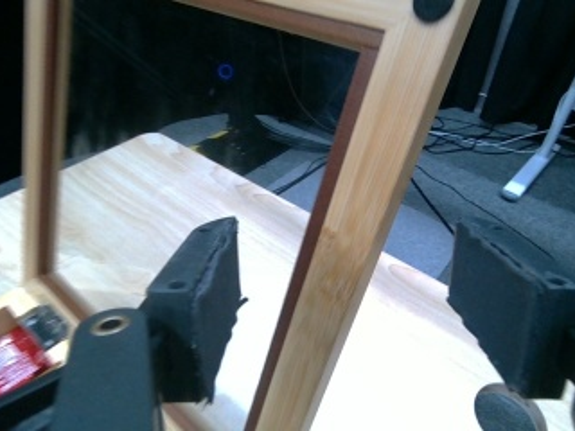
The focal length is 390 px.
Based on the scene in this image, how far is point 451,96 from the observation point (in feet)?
6.52

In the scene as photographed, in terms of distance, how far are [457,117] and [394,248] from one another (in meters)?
1.02

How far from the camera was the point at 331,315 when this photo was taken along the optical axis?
0.426ft

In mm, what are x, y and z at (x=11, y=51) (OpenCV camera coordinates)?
(-775, -464, 1144)

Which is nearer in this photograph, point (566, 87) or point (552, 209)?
point (552, 209)

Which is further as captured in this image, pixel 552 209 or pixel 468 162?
pixel 468 162

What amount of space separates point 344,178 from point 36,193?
208mm

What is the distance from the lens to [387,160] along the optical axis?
11.0cm

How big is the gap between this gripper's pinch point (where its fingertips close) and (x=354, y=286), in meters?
0.02

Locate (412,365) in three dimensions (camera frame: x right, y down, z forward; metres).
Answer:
(0.100, 0.121, 0.307)

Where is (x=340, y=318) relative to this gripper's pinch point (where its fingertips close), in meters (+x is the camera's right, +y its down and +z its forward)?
(0.002, 0.028, 0.017)

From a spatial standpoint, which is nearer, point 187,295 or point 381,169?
point 187,295

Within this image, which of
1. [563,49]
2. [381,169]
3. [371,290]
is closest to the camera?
[381,169]

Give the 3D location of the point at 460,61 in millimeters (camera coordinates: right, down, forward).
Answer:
(851, -754, 1858)

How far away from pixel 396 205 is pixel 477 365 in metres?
0.26

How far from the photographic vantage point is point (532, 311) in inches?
2.63

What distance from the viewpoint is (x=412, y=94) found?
103mm

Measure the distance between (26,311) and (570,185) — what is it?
1.84 meters

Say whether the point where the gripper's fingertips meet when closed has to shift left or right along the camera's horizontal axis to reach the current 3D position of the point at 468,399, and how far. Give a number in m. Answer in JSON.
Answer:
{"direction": "right", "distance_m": 0.121}

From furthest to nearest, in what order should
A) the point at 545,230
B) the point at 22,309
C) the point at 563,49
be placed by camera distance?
1. the point at 563,49
2. the point at 545,230
3. the point at 22,309

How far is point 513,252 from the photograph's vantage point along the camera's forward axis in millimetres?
77

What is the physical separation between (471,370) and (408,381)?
5.3cm

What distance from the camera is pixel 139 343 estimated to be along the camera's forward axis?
0.06 metres

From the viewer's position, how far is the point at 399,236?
4.395 ft

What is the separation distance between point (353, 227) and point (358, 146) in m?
0.03

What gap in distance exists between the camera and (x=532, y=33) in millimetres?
1581

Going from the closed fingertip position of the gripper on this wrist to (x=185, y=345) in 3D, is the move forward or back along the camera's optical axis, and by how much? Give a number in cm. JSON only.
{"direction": "back", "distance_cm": 4.2}
